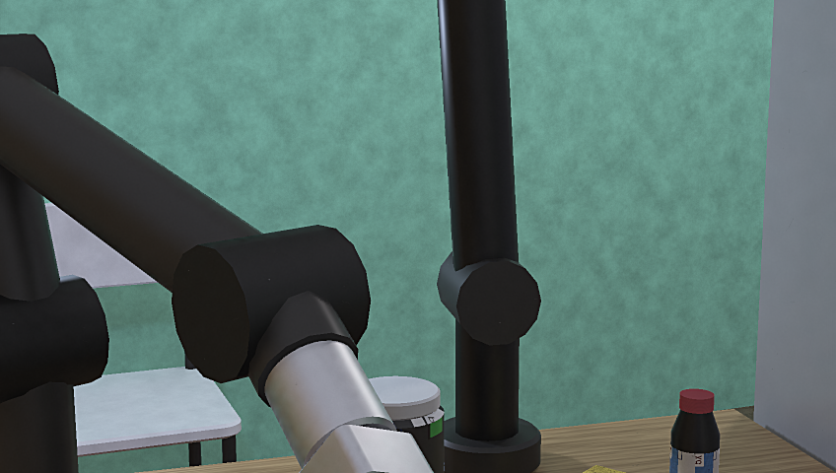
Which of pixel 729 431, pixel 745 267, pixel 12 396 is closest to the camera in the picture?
pixel 12 396

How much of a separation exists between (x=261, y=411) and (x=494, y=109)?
2.446 metres

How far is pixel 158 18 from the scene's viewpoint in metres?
3.273

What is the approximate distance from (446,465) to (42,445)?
15.44 inches

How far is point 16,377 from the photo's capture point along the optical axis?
1.073m

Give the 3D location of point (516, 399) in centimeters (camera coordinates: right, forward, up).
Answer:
(9.6, 130.9, -16.0)

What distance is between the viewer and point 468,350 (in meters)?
1.287

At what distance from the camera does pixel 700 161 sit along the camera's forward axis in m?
3.886

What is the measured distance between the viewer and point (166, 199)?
96.2 centimetres

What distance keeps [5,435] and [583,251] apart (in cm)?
282.6

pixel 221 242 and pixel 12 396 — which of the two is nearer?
pixel 221 242

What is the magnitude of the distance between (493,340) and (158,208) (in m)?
0.418

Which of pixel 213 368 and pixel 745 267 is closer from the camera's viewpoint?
pixel 213 368

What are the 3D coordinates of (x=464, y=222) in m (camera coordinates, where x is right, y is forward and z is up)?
(0.044, 1.261, 0.014)

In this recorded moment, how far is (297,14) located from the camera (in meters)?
3.391

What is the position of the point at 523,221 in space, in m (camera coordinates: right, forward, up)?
(0.296, 3.724, 0.043)

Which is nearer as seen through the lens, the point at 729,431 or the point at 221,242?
the point at 221,242

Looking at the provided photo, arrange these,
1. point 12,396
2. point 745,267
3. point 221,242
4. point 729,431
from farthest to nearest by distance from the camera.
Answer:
point 745,267 > point 729,431 > point 12,396 > point 221,242

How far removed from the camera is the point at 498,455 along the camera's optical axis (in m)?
1.279

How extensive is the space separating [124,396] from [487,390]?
165.1cm

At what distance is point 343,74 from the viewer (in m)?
3.464

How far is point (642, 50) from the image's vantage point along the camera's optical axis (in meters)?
3.752

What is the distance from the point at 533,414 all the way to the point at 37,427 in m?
2.847
